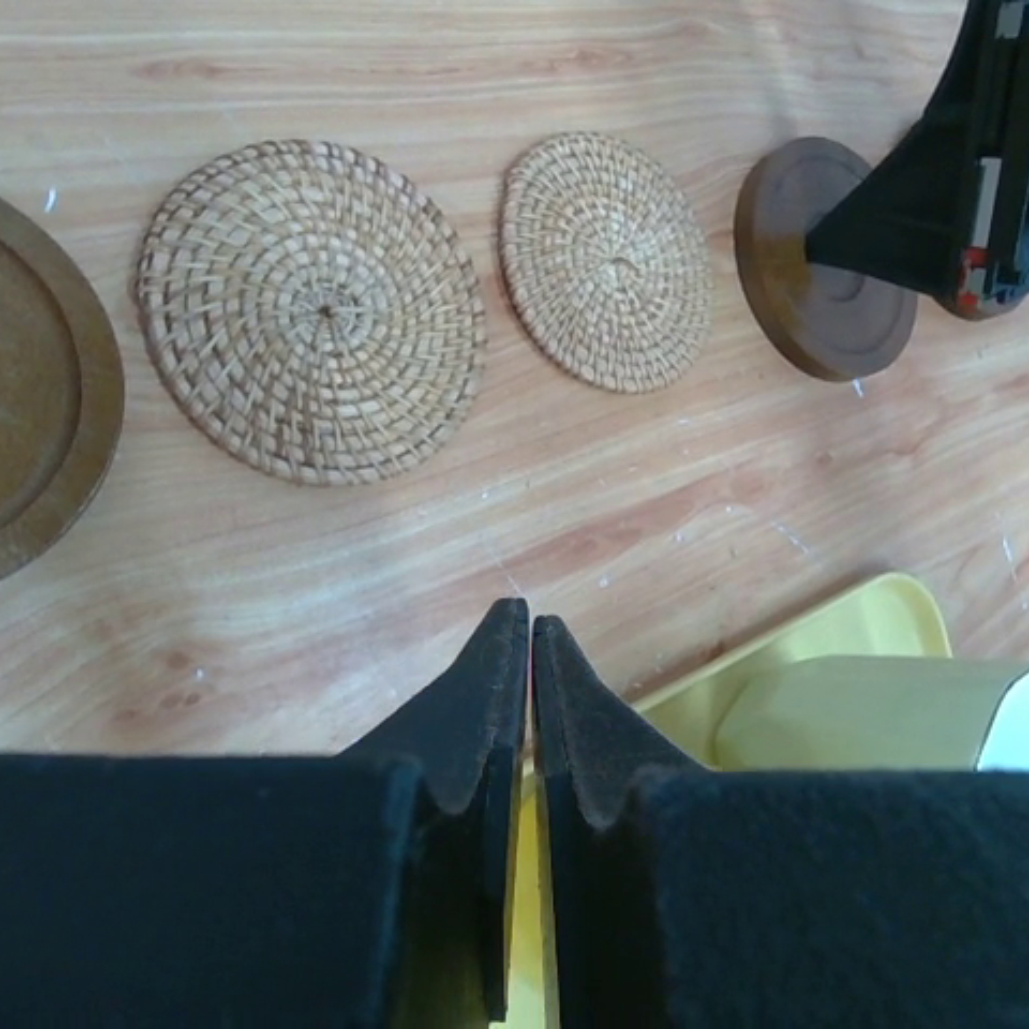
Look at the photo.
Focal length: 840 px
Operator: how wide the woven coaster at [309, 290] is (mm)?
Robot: 105 mm.
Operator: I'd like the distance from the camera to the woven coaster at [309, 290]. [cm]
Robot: 25.2 cm.
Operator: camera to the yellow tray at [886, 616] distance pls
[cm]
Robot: 37.5 cm.
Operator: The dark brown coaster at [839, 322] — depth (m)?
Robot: 0.369 m.
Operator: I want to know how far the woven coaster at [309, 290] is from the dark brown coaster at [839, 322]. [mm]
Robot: 236 mm.
